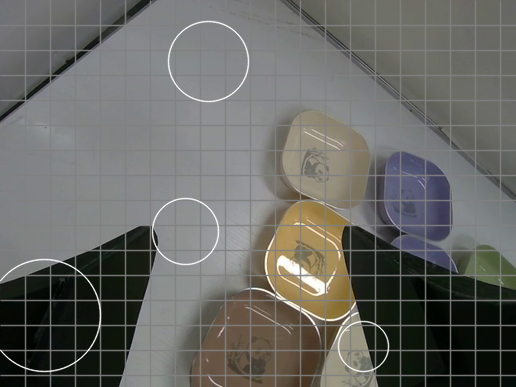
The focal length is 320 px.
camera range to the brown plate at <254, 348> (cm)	38.8
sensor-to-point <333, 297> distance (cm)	43.6
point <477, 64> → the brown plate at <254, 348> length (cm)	56.3
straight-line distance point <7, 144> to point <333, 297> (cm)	44.6
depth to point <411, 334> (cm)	8.6
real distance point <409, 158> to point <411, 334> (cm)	51.5
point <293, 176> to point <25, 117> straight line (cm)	35.1
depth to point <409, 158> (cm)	54.1
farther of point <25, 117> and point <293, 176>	point <293, 176>
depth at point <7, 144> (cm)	35.6
